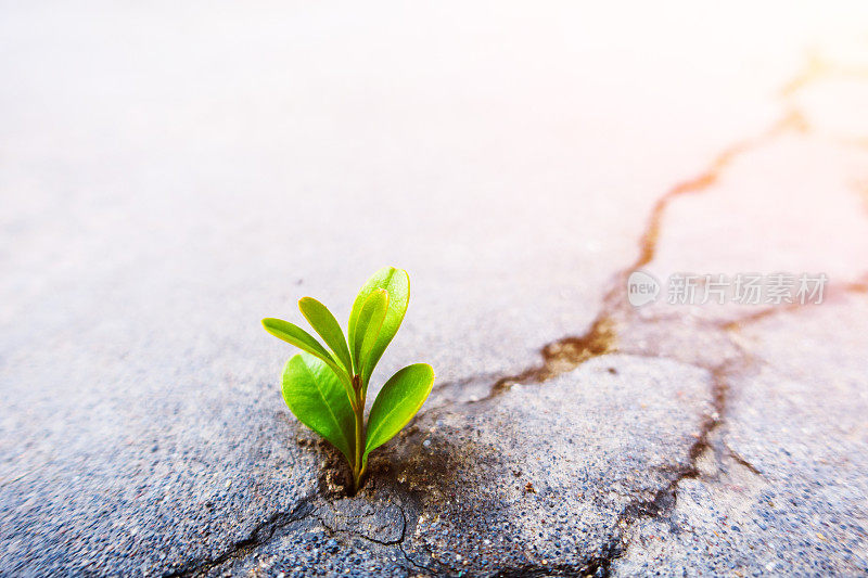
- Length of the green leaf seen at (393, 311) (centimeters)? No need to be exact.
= 3
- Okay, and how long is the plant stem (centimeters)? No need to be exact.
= 3
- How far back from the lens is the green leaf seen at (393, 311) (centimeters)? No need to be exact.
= 15
